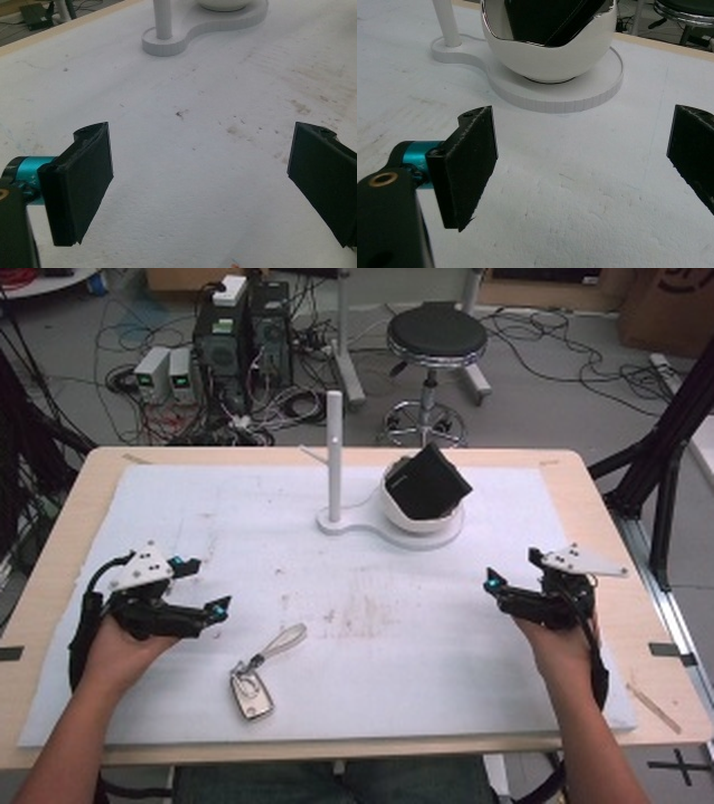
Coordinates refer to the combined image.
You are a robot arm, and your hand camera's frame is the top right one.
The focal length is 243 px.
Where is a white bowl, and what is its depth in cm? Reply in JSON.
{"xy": [550, 50], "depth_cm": 20.7}
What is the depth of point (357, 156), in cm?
20.4
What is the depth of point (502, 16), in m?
0.257
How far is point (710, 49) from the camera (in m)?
1.716
